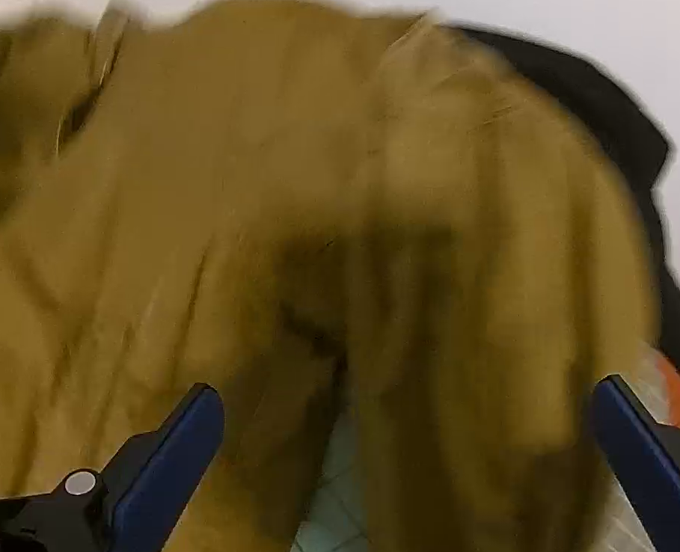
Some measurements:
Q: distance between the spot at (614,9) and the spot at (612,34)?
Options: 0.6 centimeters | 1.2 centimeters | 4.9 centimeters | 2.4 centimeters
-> 2.4 centimeters
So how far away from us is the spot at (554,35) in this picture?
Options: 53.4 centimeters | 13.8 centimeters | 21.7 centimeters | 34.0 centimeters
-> 34.0 centimeters
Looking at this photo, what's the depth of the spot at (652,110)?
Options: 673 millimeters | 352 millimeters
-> 352 millimeters
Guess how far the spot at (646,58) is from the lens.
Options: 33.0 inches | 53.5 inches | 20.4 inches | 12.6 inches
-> 12.6 inches
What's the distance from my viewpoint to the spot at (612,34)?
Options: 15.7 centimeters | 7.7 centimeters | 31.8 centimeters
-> 31.8 centimeters
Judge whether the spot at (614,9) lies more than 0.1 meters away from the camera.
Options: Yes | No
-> Yes
